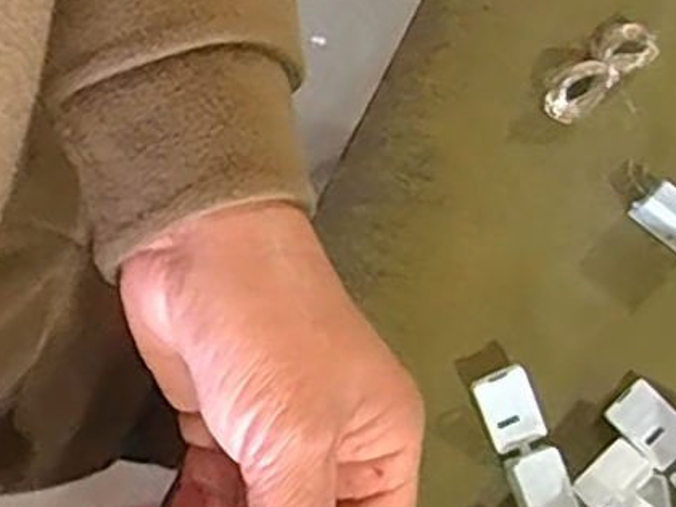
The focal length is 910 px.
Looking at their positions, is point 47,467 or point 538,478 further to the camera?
point 47,467

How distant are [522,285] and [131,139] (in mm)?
160

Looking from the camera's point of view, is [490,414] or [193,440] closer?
[193,440]

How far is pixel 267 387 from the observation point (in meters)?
0.234

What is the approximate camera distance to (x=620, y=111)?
34.5 centimetres

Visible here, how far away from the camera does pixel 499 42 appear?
1.172ft

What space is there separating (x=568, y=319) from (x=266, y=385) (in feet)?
0.485

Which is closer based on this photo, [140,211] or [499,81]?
[140,211]

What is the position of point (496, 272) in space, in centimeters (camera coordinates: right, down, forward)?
(5.9, 0.7, 34.2)

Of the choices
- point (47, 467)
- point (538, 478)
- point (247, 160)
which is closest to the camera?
point (247, 160)

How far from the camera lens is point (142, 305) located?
26.2 cm

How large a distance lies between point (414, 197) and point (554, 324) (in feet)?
0.226

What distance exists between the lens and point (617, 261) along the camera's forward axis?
34.3 centimetres

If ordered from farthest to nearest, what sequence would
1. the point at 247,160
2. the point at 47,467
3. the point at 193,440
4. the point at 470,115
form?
the point at 47,467 → the point at 470,115 → the point at 193,440 → the point at 247,160

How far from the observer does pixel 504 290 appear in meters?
0.342

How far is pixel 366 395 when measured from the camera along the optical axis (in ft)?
0.839

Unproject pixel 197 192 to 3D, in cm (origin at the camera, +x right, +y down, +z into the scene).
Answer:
(-3.7, -1.6, 23.9)

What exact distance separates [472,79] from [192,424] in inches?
6.64

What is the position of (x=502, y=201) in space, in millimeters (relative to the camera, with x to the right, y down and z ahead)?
(62, -20, 345)

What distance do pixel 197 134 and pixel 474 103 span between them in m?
0.143

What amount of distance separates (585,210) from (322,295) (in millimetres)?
139

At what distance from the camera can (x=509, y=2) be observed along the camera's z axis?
361mm

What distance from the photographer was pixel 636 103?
34.7 centimetres
